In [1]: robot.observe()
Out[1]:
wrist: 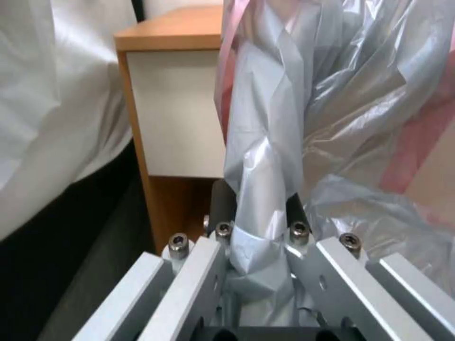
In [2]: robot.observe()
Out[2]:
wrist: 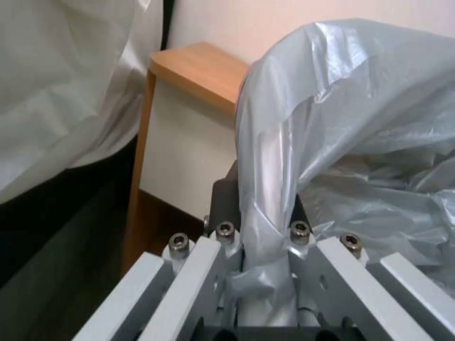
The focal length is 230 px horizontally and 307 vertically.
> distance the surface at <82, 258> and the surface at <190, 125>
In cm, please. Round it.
That's roughly 43 cm.
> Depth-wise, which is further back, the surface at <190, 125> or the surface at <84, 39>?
The farther one is the surface at <190, 125>.
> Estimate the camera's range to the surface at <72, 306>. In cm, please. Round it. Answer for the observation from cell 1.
Somewhere near 38 cm.
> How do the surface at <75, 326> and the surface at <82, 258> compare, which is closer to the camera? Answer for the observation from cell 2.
Pretty sure it's the surface at <75, 326>.
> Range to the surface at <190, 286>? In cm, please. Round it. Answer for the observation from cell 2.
Roughly 7 cm from the viewpoint.
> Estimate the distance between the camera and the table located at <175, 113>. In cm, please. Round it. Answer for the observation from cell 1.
Approximately 33 cm.
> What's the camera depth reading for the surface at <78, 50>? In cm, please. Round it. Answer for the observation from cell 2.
18 cm, roughly.
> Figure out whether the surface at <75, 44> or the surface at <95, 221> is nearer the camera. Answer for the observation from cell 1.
Pretty sure it's the surface at <75, 44>.
